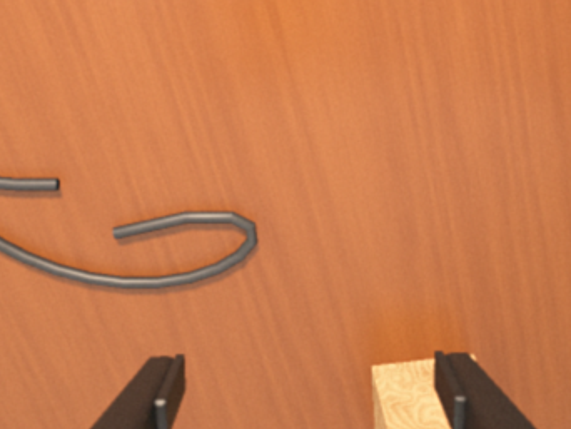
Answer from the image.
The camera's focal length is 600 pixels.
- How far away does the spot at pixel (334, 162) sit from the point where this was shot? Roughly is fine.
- 28 cm.
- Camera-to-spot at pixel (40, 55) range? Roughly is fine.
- 26 cm.
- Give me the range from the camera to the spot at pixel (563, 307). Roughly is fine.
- 32 cm.
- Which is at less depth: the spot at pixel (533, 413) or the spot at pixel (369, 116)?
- The spot at pixel (369, 116).
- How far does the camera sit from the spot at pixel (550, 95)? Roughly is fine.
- 27 cm.
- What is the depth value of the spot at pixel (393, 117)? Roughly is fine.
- 27 cm.
